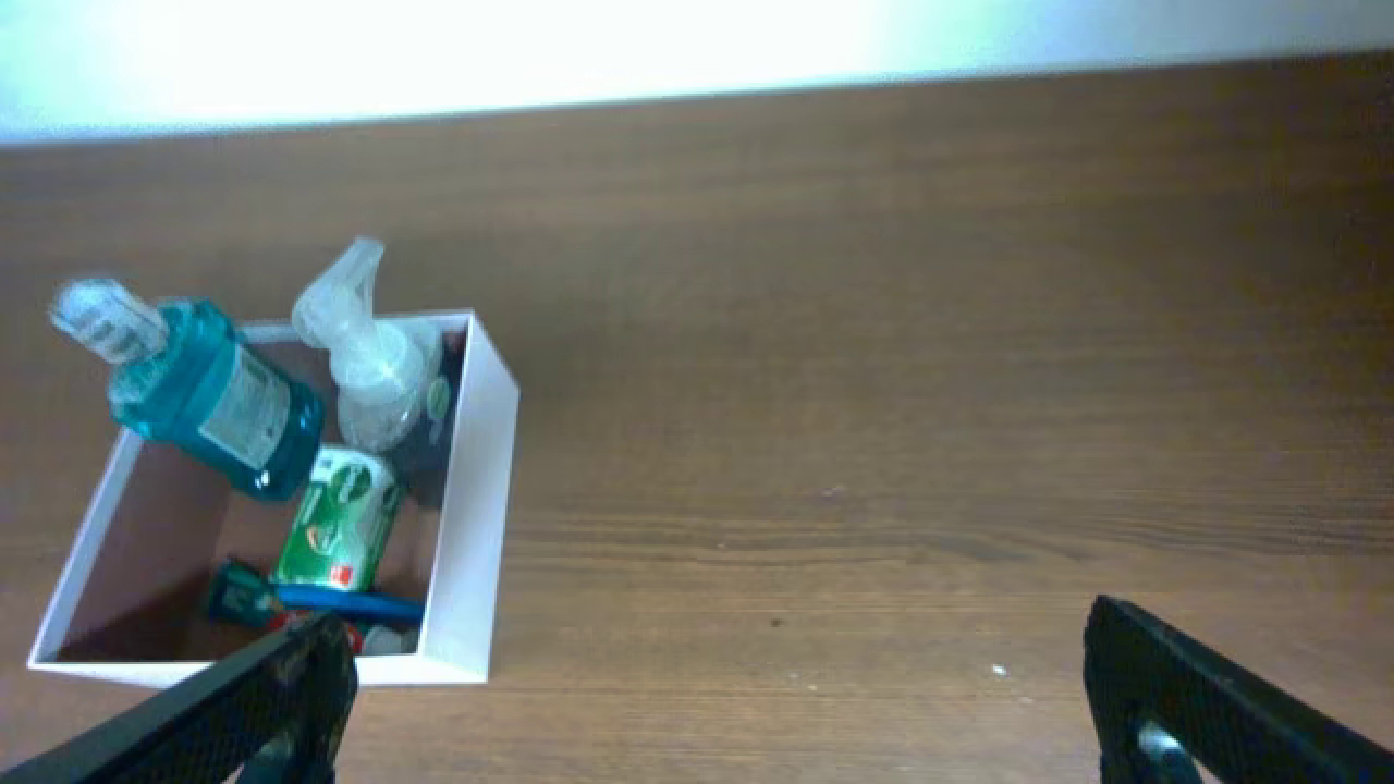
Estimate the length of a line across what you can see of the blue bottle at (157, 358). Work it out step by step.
Real size ≈ 16.6 cm
Endpoints: (56, 303), (316, 446)
Size in the image = √((316 - 56)² + (446 - 303)²) = 297 px
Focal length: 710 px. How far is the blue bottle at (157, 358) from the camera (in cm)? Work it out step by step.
Depth = focal length × real size / size in the image = 710 × 16.6 / 297 = 39.7 cm
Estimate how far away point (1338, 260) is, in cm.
48.4
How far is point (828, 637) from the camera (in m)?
0.391
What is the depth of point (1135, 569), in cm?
39.6
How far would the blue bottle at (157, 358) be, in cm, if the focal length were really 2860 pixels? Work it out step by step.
Depth = focal length × real size / size in the image = 2860 × 16.6 / 297 = 159.9 cm
